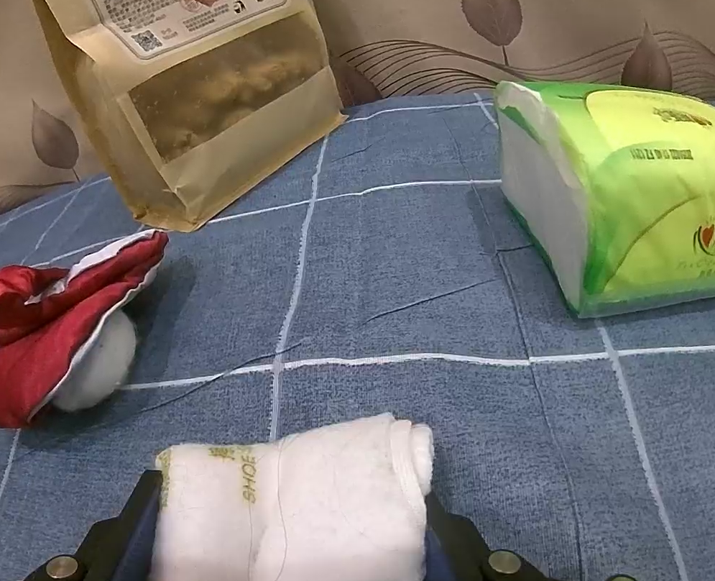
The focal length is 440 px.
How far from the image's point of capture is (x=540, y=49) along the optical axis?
330mm

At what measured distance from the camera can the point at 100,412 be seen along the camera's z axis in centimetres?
15.6

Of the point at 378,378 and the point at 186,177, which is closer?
the point at 378,378

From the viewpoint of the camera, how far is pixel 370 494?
94 mm

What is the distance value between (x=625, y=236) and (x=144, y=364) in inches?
7.64

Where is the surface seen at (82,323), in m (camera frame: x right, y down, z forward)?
(-0.099, 0.009, 0.139)

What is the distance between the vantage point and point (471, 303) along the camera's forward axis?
0.169m

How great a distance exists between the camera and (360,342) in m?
0.163

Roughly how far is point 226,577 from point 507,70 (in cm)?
41.4

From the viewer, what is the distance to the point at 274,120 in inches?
11.07

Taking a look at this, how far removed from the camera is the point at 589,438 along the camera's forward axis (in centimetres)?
11.9

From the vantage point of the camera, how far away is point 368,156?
28.0cm

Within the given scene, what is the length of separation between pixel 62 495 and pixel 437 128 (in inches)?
12.12

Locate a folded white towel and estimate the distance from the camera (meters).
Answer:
[298,538], 0.086 meters

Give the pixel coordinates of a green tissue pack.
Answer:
[657, 200]

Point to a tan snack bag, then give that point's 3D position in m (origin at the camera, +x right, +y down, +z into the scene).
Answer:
(183, 49), at (-0.093, -0.147, 0.219)

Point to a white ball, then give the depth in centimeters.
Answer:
(100, 372), 14.9 centimeters

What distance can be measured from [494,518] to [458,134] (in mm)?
247

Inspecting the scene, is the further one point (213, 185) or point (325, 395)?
point (213, 185)

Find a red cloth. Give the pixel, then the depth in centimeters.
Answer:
[54,336], 13.4 centimeters

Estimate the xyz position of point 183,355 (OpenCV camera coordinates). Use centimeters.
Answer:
(-7.2, 2.6, 17.3)

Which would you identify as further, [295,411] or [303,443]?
[295,411]
